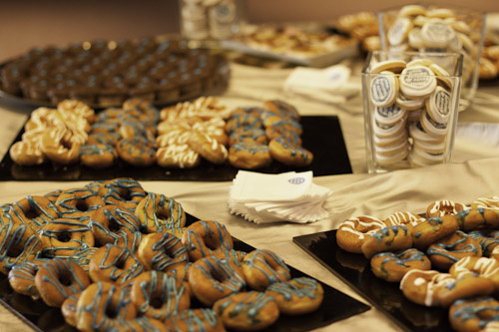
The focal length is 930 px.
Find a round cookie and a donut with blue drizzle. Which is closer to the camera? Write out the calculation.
Round cookie: at (384, 89), depth: about 129.5 cm
Donut with blue drizzle: at (248, 311), depth: about 100.8 cm
Comparison: 100.8 < 129.5
Closer: donut with blue drizzle
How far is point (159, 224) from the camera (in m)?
1.197
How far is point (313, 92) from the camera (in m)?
1.762
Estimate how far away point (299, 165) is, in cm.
143.3
